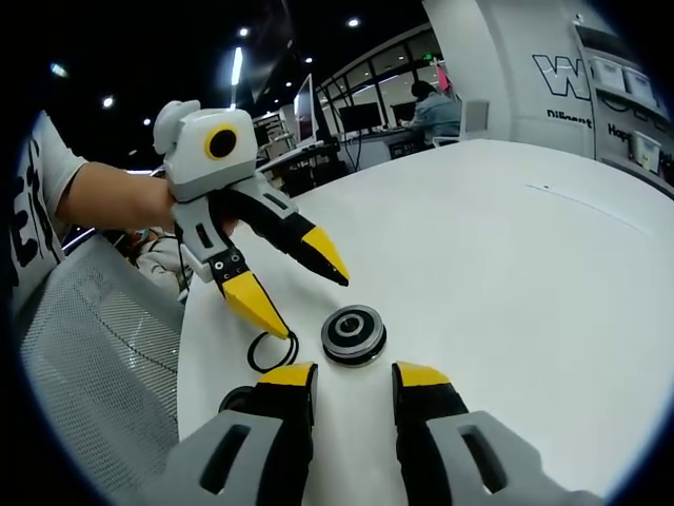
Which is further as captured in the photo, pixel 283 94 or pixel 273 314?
pixel 283 94

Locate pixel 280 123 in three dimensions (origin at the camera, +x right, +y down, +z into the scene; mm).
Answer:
(-1505, -3025, 4199)

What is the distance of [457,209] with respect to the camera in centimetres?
27.8

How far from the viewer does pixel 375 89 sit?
3135 millimetres

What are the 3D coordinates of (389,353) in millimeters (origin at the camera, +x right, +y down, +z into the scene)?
(27, 62, 136)

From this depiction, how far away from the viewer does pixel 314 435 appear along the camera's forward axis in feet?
0.321

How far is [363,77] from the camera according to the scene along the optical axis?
317.8cm

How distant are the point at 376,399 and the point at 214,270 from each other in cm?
12.4

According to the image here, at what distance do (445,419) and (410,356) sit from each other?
2.98 inches

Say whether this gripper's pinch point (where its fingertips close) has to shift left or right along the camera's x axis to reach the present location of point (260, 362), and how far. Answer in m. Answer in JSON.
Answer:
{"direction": "left", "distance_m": 0.073}

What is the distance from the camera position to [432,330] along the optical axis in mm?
141

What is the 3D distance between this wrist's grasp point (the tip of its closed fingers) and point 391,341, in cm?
3.3

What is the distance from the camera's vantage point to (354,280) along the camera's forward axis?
21.1 cm

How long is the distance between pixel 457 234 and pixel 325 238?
151 mm

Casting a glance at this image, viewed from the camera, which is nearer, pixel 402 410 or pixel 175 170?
pixel 402 410

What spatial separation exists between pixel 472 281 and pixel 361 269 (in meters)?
0.107

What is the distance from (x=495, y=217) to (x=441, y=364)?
0.687 feet

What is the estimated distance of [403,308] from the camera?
166mm

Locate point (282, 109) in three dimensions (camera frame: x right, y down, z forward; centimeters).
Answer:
(-149.9, -345.2, 416.4)

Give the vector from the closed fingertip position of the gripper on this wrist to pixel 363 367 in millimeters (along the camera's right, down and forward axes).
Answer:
(6, 8, 7)

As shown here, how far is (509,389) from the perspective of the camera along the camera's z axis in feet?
0.280

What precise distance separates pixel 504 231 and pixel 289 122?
526.3 cm

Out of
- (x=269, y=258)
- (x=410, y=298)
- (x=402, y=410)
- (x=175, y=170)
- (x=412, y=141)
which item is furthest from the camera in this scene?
(x=412, y=141)

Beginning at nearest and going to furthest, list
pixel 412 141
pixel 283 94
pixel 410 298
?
pixel 410 298
pixel 412 141
pixel 283 94

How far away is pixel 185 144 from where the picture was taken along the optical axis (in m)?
0.107

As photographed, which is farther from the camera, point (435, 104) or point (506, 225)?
point (435, 104)

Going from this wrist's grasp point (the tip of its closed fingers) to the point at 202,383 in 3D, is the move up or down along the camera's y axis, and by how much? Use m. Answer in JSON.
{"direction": "down", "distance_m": 0.046}
